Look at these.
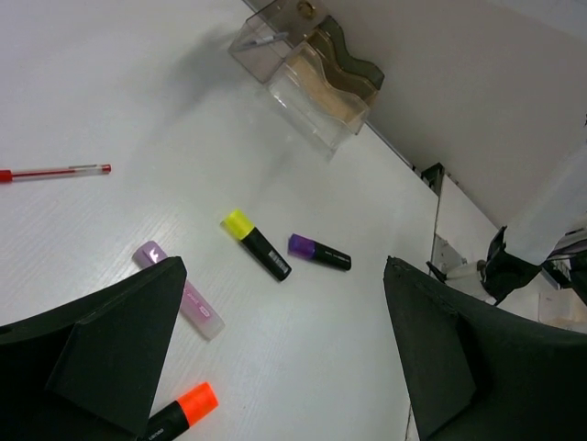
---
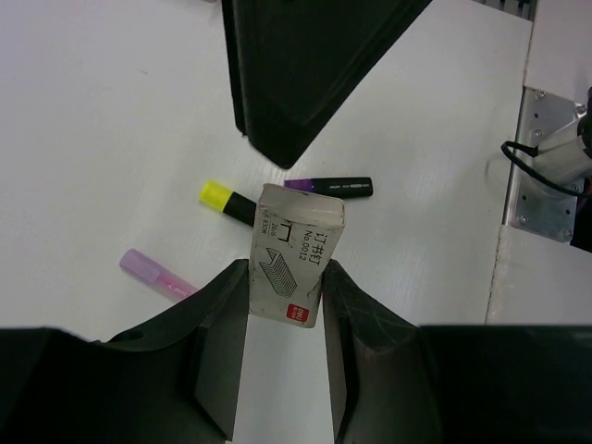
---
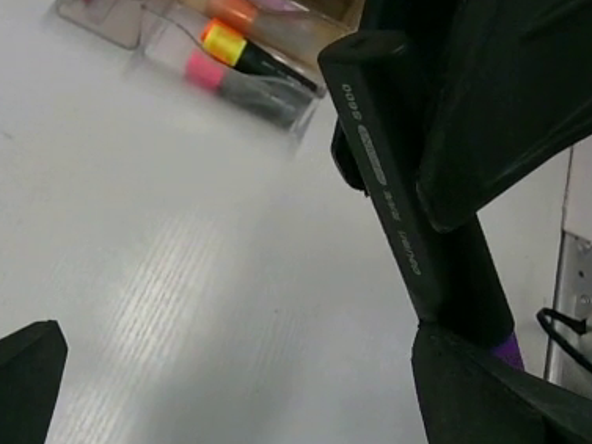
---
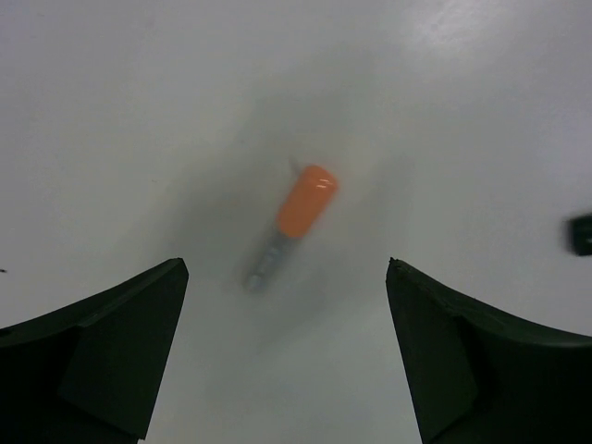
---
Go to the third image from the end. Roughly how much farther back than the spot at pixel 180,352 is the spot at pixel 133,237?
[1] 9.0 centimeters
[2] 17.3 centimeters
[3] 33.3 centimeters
3
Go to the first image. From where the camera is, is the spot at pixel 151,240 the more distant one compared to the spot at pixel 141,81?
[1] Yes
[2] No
2
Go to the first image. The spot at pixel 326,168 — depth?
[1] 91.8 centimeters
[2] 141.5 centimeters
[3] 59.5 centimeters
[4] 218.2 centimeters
3
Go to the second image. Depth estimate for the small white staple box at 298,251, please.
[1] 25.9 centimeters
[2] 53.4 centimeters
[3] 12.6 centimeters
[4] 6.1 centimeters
3
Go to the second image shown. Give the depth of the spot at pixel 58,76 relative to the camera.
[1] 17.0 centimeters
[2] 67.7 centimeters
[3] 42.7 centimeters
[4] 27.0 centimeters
3
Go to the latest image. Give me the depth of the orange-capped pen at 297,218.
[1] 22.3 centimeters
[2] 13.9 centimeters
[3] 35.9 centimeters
1
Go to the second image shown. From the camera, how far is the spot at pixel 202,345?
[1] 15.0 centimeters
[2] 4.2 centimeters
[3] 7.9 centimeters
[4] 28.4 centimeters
3
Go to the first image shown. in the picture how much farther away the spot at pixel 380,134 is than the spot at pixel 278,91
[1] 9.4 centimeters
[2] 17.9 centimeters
2
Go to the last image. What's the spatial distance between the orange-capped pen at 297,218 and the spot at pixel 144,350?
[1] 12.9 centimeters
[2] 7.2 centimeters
1
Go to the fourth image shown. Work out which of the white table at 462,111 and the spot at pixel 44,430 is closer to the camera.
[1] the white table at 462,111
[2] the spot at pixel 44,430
2
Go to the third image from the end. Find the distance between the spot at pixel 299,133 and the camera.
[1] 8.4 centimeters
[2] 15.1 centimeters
1
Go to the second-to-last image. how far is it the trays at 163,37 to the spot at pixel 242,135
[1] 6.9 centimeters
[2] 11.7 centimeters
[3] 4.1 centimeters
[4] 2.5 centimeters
2
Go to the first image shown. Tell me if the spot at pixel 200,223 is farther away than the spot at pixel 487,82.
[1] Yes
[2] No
2
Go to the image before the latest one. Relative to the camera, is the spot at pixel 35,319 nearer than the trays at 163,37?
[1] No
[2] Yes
2
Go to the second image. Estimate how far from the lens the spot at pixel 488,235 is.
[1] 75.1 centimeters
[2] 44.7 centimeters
2
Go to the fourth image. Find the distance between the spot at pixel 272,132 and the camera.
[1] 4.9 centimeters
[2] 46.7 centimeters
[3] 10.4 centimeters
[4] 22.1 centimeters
4
